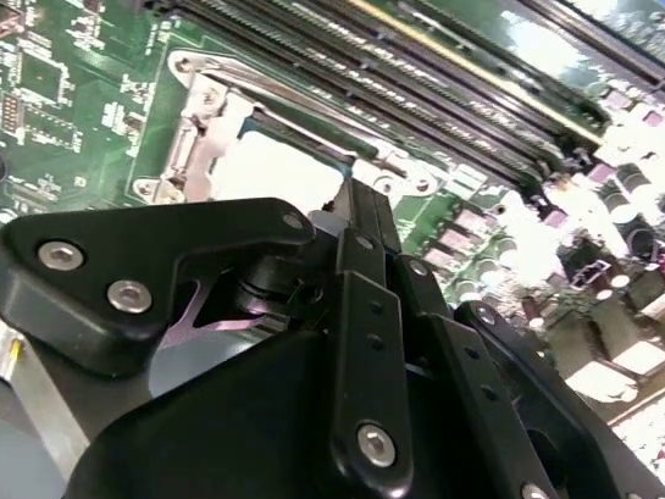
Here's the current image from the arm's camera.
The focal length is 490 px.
Q: What is the Euclidean distance between the cpu located at <278, 171> and the point at <660, 487>, in centimeters?
A: 13.7 centimeters
Q: If I'm looking through this camera, how far away is the point at <463, 362>, in centimeters?
A: 8.9 centimeters
Q: How far away from the viewer does the point at <101, 187> sit, in centimeters?
A: 19.6 centimeters
Q: How much deeper does the cpu located at <278, 171> sit in the image than the point at <660, 487>, in centimeters?
A: 8.6 centimeters
Q: Distance of the point at <156, 42> relative to the point at <326, 228>, in centimeters?
A: 9.0 centimeters
Q: Work out how far the point at <355, 439> is from the camera's viewpoint. I need it in centimeters.
A: 6.3 centimeters
Q: Find the difference in distance from the camera, the point at <156, 42> versus the point at <326, 228>. I need it in centimeters.
A: 3.1 centimeters
Q: Estimate the distance that separates the point at <561, 473> and the point at <463, 362>. I need it in centimeters.
A: 3.0 centimeters
